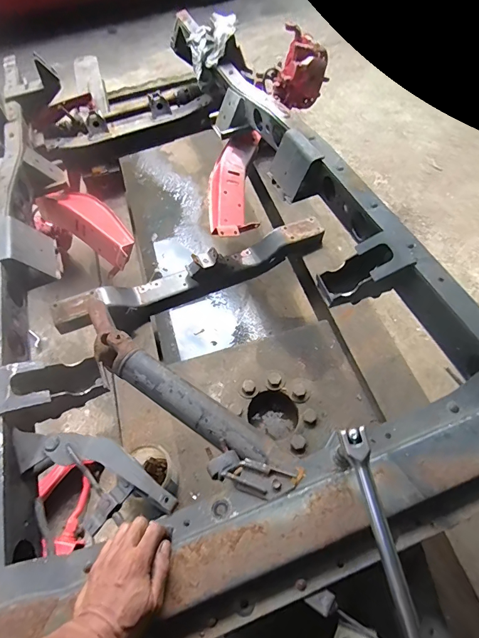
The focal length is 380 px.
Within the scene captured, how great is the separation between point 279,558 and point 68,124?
150.9 cm

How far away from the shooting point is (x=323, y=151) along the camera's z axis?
0.893 m

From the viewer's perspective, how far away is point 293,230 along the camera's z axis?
119.3 centimetres

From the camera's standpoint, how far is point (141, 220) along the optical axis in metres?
1.841

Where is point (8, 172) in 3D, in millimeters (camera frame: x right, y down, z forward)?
(-613, -390, 1006)

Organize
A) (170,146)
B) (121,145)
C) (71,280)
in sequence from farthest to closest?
(170,146), (71,280), (121,145)

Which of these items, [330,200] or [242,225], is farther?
[242,225]

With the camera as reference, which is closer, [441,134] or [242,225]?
[242,225]

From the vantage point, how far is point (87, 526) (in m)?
0.542

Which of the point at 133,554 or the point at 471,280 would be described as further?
the point at 471,280

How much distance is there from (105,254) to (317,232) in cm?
64.9

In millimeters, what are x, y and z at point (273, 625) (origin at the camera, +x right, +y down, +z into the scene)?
(86, 785, 969)

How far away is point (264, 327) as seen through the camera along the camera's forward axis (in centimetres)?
150.7

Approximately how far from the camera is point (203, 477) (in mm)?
911

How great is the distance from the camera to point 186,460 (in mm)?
932

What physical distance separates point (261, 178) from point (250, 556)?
1266 mm

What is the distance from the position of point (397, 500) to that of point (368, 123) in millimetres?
2068

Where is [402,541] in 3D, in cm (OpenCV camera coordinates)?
(20.9, 28.6, 48.7)

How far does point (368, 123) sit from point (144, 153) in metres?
1.212

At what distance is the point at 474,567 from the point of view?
29.72 inches

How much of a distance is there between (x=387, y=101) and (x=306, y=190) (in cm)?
158.8

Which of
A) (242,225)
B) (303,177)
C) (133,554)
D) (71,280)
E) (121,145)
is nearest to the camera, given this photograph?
(133,554)

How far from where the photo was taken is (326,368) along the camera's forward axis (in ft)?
3.380
